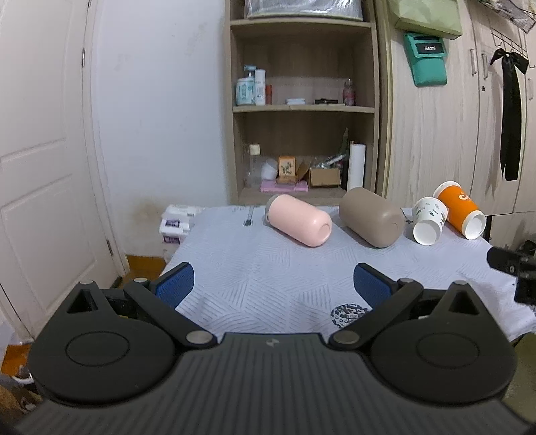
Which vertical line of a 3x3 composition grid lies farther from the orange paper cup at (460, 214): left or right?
Left.

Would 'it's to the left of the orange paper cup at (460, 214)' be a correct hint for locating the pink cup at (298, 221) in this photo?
Yes.

